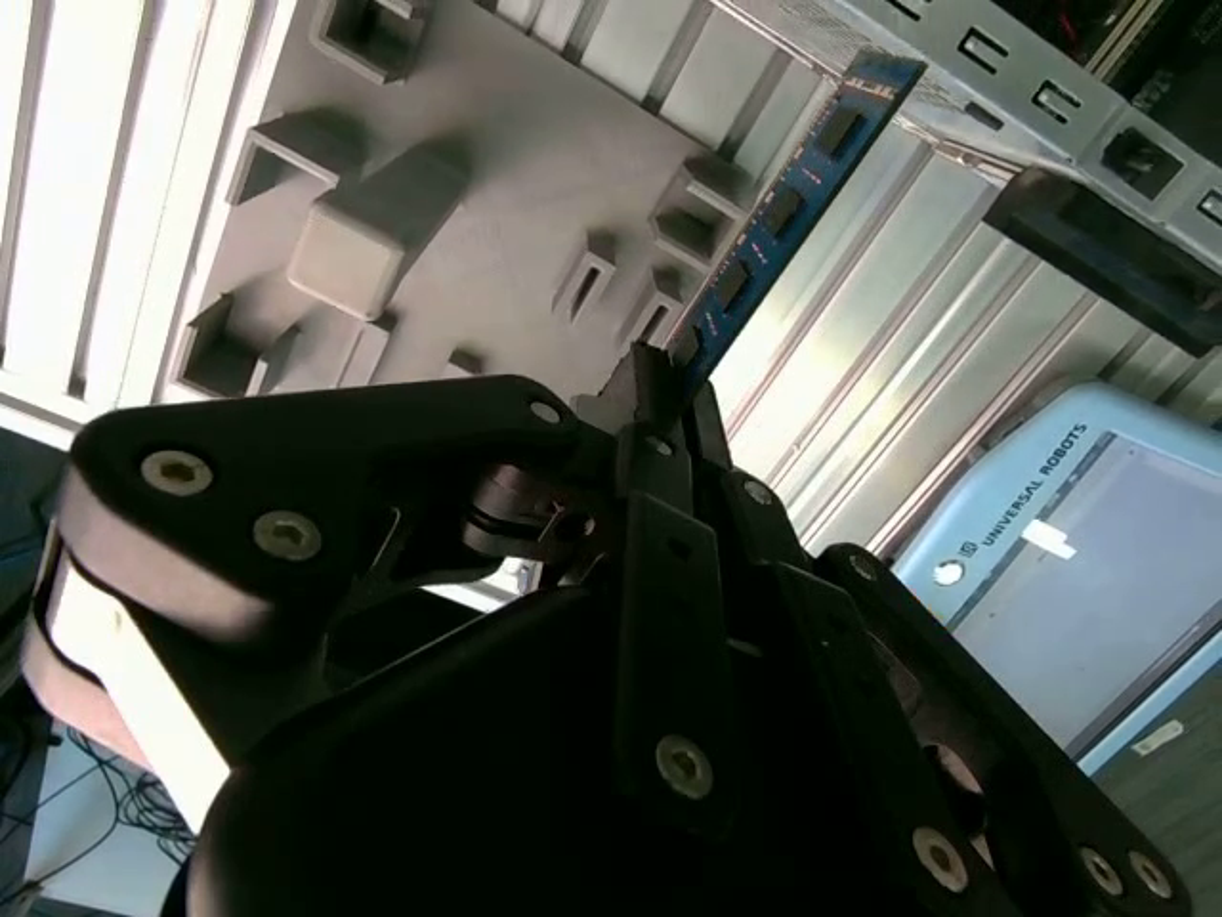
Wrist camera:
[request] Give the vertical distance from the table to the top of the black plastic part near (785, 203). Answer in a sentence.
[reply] It reaches 20.8 centimeters.
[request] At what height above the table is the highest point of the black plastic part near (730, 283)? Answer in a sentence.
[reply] It reaches 20.9 centimeters.
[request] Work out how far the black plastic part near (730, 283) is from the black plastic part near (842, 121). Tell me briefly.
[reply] Close to 3.6 centimeters.
